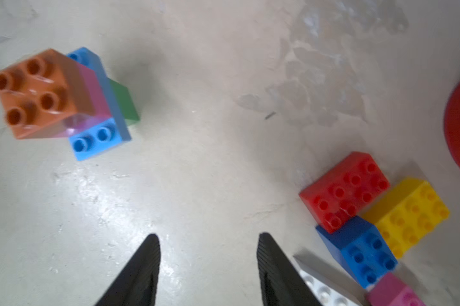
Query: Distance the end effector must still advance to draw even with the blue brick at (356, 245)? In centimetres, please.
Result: 4.5 cm
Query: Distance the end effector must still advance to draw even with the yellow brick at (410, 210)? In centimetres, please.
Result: 7.0 cm
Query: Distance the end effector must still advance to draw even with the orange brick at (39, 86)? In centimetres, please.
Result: 3.6 cm
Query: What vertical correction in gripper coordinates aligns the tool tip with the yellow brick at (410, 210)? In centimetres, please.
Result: 5.1 cm down
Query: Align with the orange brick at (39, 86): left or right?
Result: left
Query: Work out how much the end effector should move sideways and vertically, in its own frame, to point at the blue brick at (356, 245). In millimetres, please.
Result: 109 mm to the right and 59 mm down
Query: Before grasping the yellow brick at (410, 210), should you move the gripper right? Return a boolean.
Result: true
